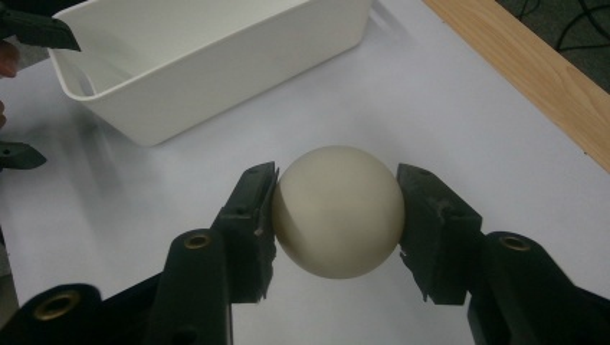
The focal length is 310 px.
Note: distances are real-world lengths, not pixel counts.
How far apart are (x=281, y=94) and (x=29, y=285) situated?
0.28 metres

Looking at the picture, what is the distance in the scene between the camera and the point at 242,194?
8.6cm

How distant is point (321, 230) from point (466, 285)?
0.04 meters

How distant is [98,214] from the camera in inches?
11.34

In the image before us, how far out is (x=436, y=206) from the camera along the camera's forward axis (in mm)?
76

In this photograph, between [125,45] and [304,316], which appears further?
[125,45]

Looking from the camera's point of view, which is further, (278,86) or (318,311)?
(278,86)

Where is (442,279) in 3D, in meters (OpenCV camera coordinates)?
(0.033, 0.026, 0.075)

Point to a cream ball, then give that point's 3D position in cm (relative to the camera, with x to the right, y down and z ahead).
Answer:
(338,212), at (0.9, 1.1, 8.4)

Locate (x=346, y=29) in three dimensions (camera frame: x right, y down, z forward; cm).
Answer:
(4.1, -14.0, 30.6)

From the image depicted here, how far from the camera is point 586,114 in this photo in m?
0.33

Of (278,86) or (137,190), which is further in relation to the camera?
(278,86)

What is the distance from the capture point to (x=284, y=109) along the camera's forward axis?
1.060ft

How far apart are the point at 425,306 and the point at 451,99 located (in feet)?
0.68

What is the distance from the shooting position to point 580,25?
45.87 inches

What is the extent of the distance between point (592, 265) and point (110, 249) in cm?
41.5

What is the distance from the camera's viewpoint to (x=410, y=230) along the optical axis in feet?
0.29

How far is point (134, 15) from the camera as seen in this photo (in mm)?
281
